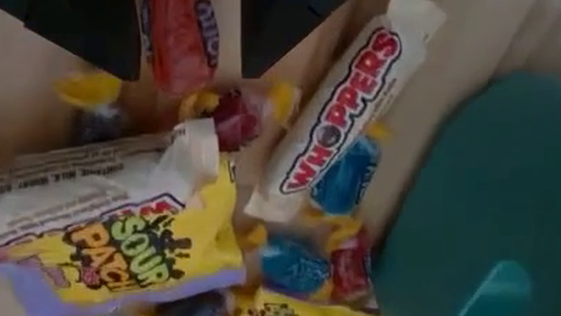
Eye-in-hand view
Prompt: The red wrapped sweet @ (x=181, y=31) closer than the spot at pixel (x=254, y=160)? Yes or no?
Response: Yes.

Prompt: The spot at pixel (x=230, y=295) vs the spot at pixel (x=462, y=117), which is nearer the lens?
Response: The spot at pixel (x=462, y=117).

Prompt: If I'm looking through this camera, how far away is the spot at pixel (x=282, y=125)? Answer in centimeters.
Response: 14.2 cm.

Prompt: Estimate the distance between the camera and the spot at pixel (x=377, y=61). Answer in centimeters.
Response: 12.5 cm.

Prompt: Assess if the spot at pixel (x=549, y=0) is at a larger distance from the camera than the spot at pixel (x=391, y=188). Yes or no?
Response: No.

